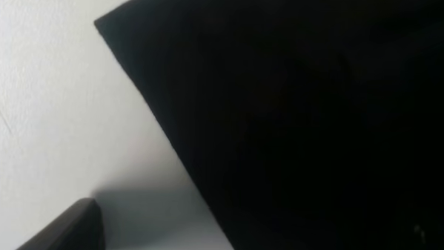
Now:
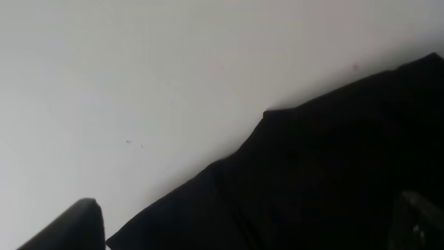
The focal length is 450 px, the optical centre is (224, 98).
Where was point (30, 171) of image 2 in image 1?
out of view
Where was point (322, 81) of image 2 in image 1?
out of view
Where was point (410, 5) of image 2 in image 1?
out of view
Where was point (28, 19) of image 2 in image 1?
out of view
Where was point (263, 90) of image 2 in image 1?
out of view
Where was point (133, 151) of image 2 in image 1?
out of view
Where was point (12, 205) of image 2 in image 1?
out of view
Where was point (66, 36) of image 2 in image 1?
out of view
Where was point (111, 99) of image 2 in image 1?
out of view
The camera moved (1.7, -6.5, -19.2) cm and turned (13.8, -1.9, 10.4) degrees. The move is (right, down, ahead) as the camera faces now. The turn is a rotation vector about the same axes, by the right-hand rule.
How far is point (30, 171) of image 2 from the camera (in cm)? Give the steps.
Match in image 1: out of view, so can't triangulate
Depth ≈ 30.0 cm
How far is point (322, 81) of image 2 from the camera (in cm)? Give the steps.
Match in image 1: out of view, so can't triangulate
Depth ≈ 29.3 cm
